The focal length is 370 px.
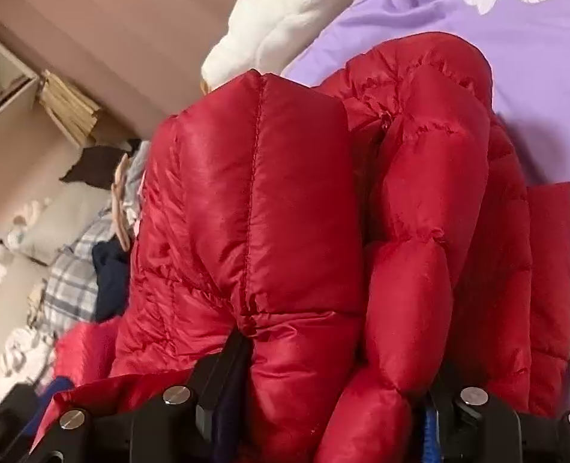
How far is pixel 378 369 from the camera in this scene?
0.085 m

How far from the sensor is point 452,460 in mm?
61

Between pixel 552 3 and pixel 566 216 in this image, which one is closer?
pixel 566 216

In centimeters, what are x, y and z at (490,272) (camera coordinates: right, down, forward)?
(7.2, 1.5, 11.7)

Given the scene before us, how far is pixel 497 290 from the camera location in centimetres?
11.2

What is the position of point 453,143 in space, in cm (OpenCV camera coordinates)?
(5.0, -2.7, 10.1)

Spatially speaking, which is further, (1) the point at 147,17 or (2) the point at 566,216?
(1) the point at 147,17

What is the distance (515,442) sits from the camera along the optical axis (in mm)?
55

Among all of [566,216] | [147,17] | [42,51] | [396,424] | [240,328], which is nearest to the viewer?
[396,424]

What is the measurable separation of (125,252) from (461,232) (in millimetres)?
1022

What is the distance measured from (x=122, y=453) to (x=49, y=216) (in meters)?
1.750

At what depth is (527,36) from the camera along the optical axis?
23.6 centimetres

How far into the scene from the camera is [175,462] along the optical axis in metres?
0.060

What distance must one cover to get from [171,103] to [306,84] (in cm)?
133.4

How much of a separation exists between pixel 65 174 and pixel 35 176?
0.177 meters

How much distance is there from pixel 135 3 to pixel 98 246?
1.057 metres

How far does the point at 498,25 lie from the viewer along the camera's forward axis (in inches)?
11.16

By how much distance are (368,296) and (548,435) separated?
62 mm

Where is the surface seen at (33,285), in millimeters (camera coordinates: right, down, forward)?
(-1043, 213, 1259)

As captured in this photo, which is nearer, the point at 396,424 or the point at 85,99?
the point at 396,424

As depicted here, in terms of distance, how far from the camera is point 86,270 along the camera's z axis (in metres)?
1.174

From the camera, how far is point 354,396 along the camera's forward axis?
0.086m

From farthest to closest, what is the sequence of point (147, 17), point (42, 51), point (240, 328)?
point (42, 51) > point (147, 17) > point (240, 328)
